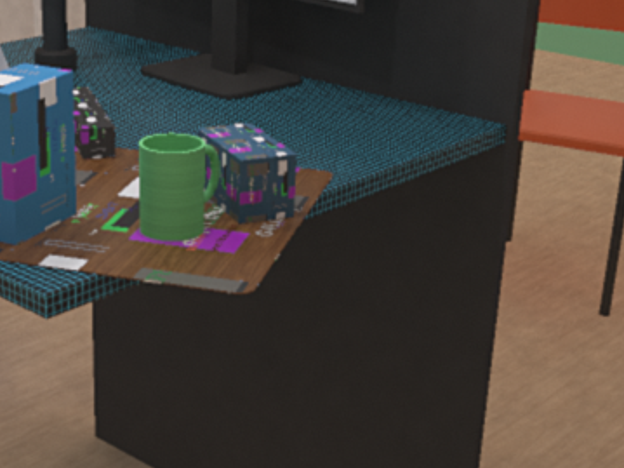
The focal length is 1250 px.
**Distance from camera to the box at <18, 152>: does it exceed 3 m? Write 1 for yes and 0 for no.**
0

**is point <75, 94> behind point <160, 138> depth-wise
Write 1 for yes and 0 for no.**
1

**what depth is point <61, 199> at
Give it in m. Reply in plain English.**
Estimated at 1.35 m.

